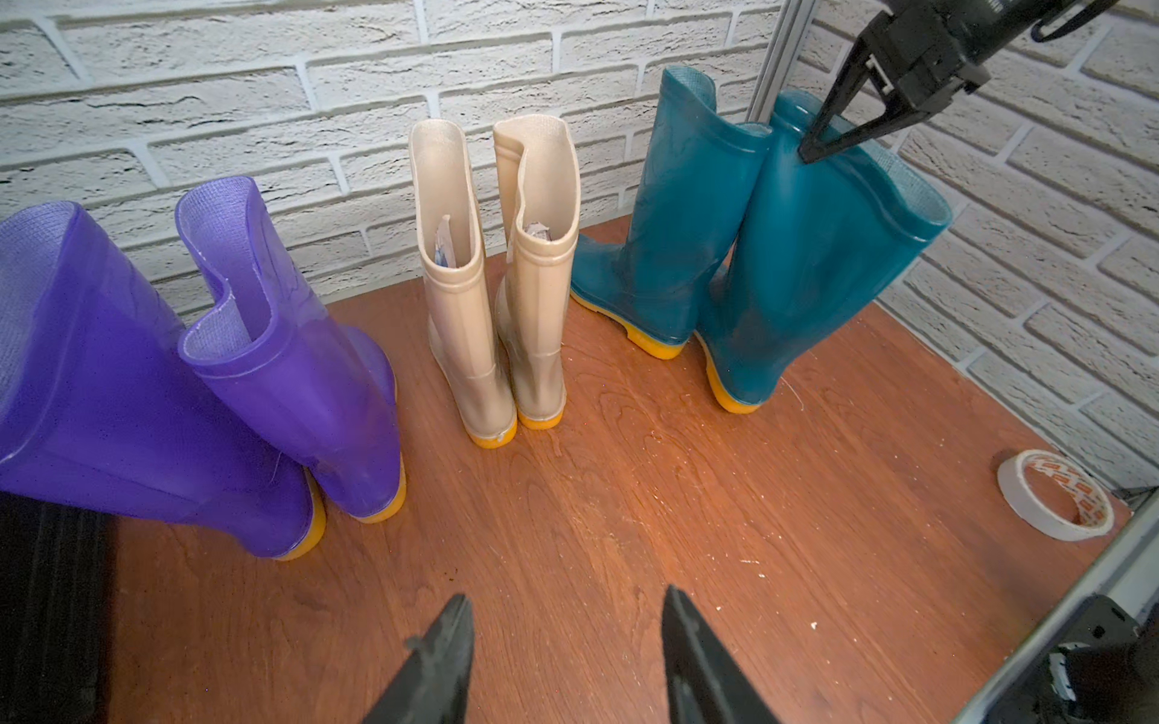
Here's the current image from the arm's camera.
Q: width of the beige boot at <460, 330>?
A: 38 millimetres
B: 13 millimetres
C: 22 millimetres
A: A: 38 millimetres
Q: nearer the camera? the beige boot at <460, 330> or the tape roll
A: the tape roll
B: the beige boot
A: B: the beige boot
